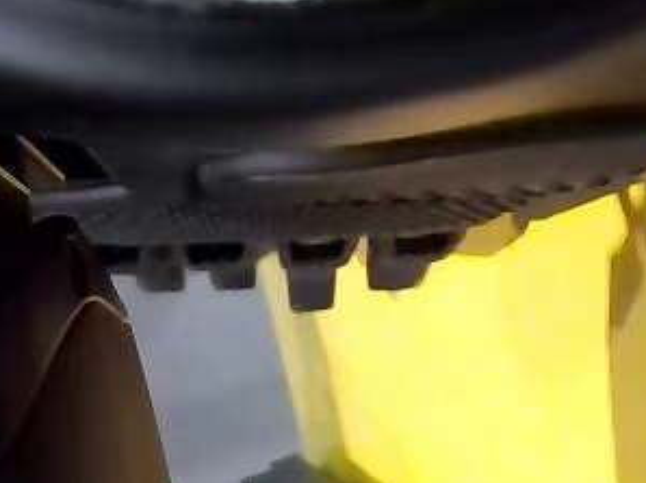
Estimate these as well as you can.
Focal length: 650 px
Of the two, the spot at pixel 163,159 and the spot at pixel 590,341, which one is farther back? the spot at pixel 590,341
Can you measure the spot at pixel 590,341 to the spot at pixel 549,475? 1.4 inches
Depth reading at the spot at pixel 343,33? 2.4 inches
